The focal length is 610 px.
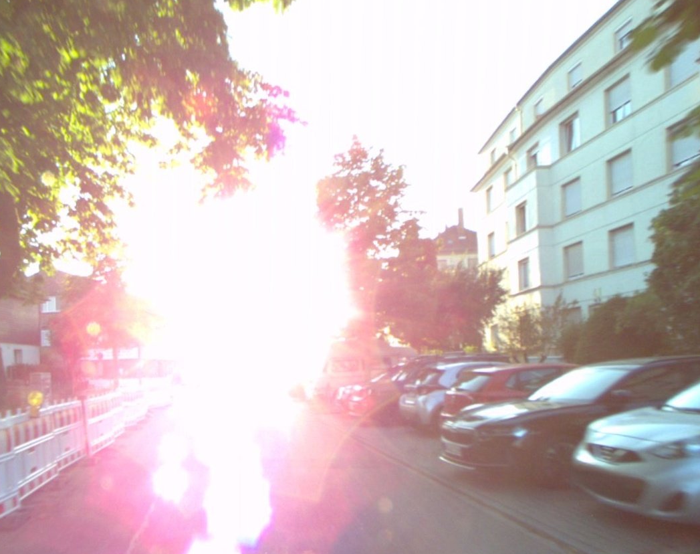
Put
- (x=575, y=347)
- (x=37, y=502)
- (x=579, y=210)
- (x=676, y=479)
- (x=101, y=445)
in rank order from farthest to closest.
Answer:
1. (x=579, y=210)
2. (x=575, y=347)
3. (x=101, y=445)
4. (x=37, y=502)
5. (x=676, y=479)

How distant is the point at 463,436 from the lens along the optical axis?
8.05m

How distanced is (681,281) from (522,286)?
59.5ft

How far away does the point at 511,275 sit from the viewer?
37.5 meters

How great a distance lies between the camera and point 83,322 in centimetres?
2546

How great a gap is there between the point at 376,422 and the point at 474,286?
18338mm

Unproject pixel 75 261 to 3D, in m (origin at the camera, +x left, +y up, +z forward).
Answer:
(6.16, 0.41, 12.82)

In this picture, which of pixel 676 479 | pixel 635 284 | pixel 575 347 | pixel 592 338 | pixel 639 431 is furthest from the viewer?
pixel 635 284

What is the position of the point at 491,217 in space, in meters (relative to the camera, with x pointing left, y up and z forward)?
(-8.46, 3.53, 43.72)

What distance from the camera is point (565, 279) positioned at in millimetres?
32774

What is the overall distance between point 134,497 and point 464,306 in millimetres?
26343

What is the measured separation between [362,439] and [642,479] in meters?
8.55

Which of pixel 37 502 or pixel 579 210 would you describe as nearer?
pixel 37 502

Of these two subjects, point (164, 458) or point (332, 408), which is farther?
point (332, 408)

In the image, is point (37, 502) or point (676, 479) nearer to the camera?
point (676, 479)

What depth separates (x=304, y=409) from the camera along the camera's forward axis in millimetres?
23454

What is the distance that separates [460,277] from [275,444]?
20797 millimetres

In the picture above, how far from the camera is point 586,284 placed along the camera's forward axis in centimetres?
3110

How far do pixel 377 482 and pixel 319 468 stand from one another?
4.49 ft

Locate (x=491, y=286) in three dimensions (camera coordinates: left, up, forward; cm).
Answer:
(-671, -75, 3391)

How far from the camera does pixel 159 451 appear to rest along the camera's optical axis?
38.4 ft

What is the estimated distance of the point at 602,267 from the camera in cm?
3009

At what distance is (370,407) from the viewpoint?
15147 mm
